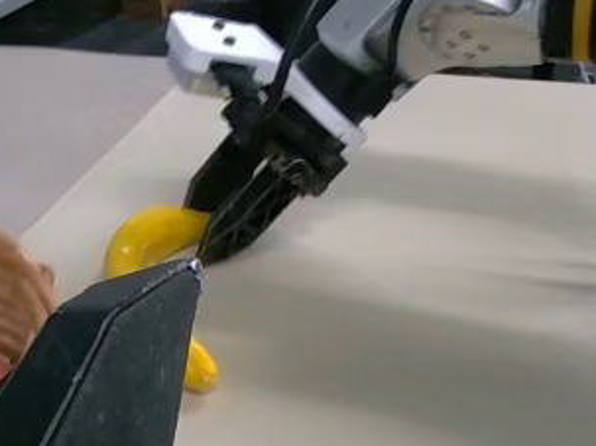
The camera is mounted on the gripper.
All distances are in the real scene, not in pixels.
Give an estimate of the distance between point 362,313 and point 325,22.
about 153 mm
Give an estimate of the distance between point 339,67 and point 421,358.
about 155 mm
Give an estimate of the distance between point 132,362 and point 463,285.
about 348 mm
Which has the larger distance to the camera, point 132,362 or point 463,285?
point 463,285
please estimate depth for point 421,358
about 366 mm
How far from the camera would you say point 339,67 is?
about 406 mm
